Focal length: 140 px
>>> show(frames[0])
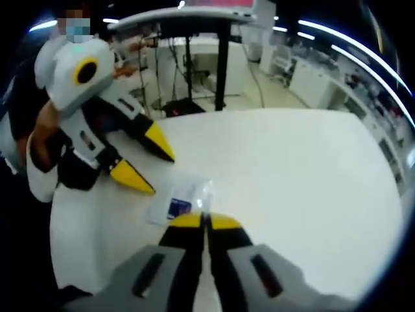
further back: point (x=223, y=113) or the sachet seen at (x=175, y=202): Point (x=223, y=113).
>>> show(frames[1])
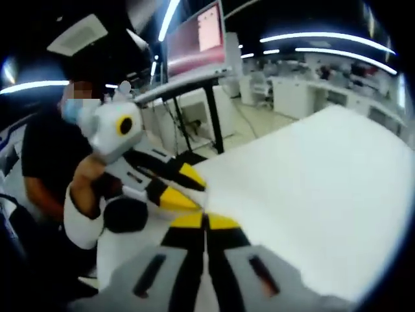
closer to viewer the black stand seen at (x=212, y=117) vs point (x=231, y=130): The black stand seen at (x=212, y=117).
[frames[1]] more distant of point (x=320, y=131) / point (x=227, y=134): Point (x=227, y=134).
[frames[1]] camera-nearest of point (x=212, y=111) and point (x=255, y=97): Point (x=212, y=111).
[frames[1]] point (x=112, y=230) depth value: 0.17 m.
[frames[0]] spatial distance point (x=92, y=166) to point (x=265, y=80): 3.18 m.
